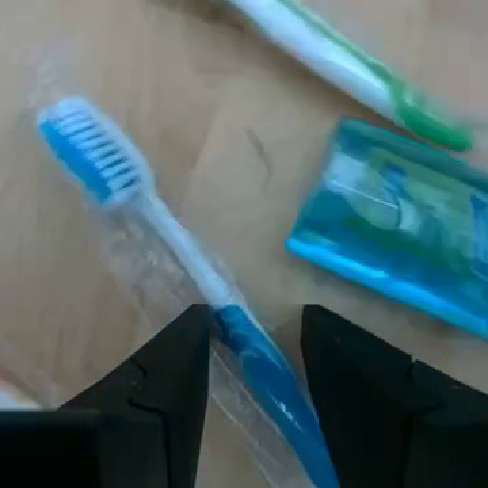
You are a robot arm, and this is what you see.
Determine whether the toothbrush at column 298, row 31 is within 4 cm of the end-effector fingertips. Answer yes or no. No
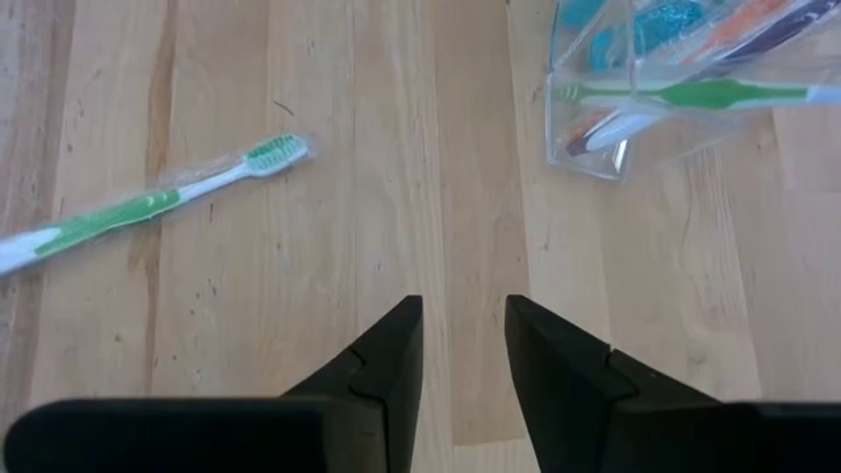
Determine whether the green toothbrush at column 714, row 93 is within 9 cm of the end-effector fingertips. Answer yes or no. No
